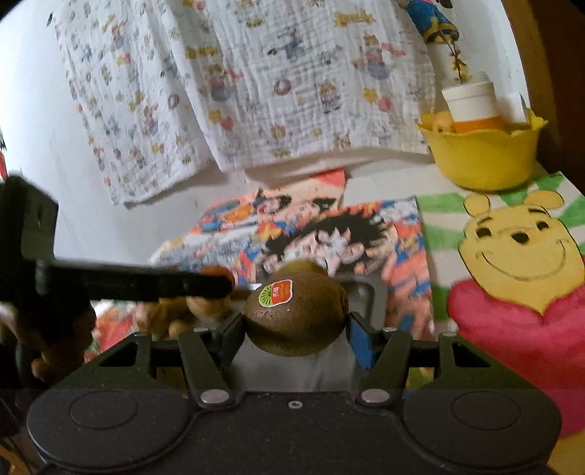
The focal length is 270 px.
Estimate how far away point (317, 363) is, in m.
0.203
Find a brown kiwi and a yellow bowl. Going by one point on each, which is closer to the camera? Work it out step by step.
Brown kiwi: pixel (301, 325), depth: about 12.0 cm
Yellow bowl: pixel (480, 160), depth: about 27.8 cm
Compare the depths: 12.0 < 27.8
Answer: brown kiwi
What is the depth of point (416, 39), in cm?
32.0
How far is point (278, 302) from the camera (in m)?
0.125
